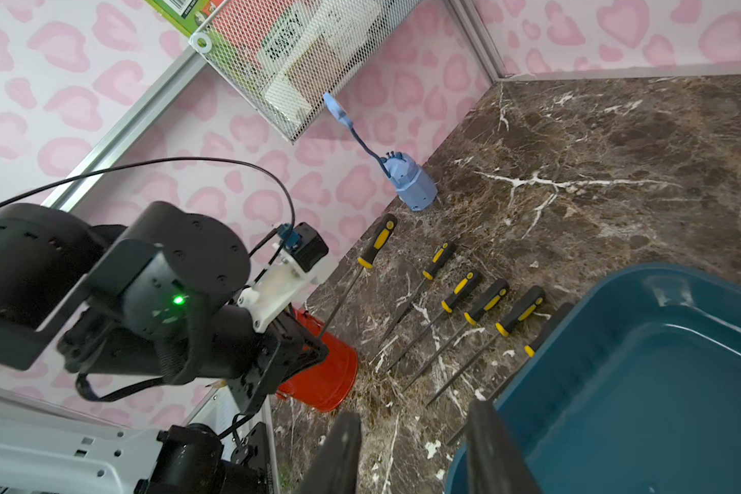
(1) Measure the gap from the fingertips to the storage box near x=713, y=404.
Solution: About 259 millimeters.
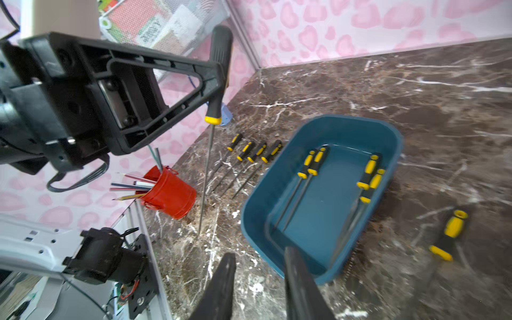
(2) Measure the gap from the fingertips to the file near x=220, y=50.
Solution: About 133 millimeters.
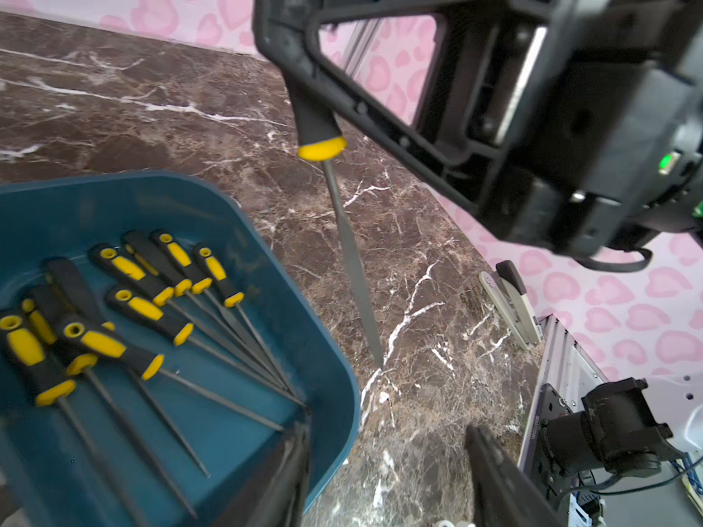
(3) Measure the gap from the fingertips to the storage box near x=34, y=202.
Solution: About 254 millimeters.
